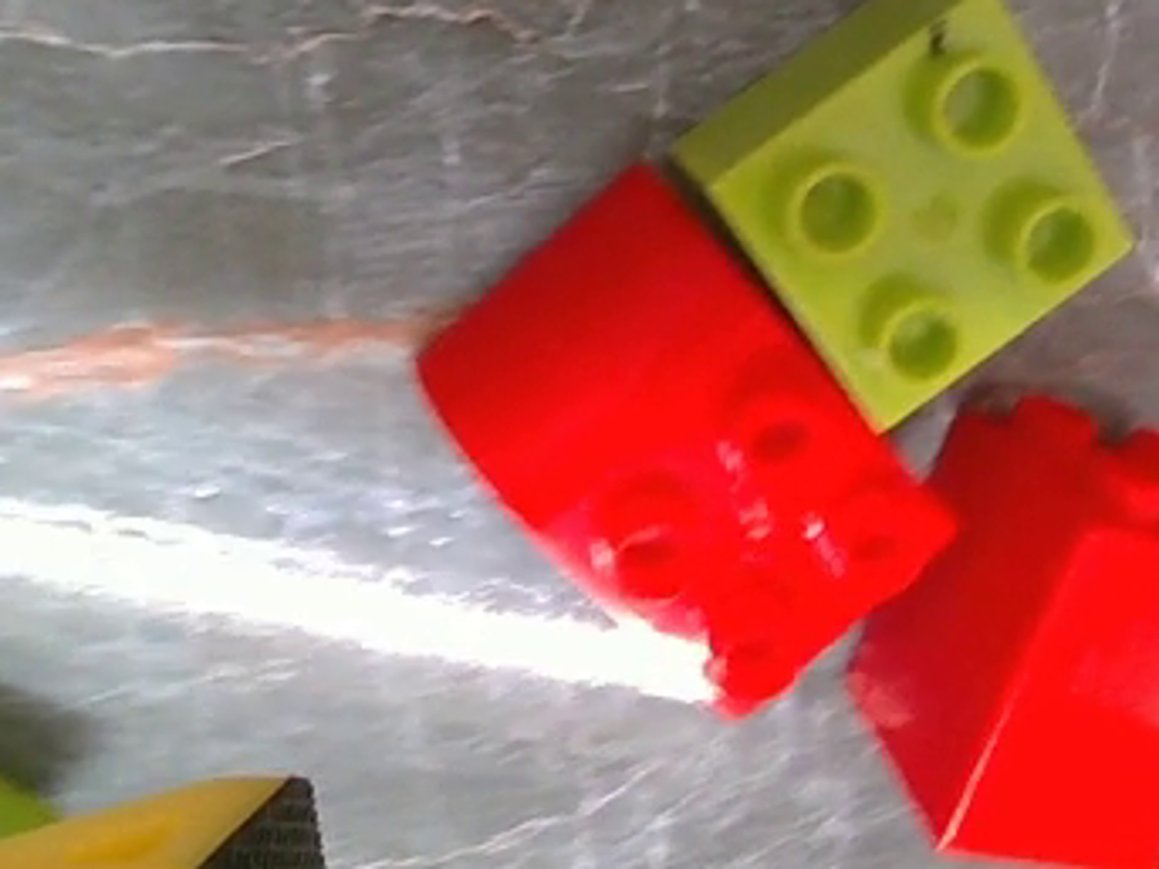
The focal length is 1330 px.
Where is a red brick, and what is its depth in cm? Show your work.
Pixel: (674, 431)
Opposite edges: (521, 261), (836, 637)
Size in pixels = √((836 − 521)² + (637 − 261)²) = 491 px
Physical size ≈ 5.0 cm
Depth = focal length × physical size / size in pixels = 1330 × 5.0 / 491 = 13.5 cm
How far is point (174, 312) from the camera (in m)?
0.13
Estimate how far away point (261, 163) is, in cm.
12.8
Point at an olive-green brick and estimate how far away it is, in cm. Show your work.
Pixel: (907, 197)
Opposite edges: (809, 44), (1023, 332)
Size in pixels = √((1023 − 809)² + (332 − 44)²) = 359 px
Physical size ≈ 3.5 cm
Depth = focal length × physical size / size in pixels = 1330 × 3.5 / 359 = 13.0 cm
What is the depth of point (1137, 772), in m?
0.14
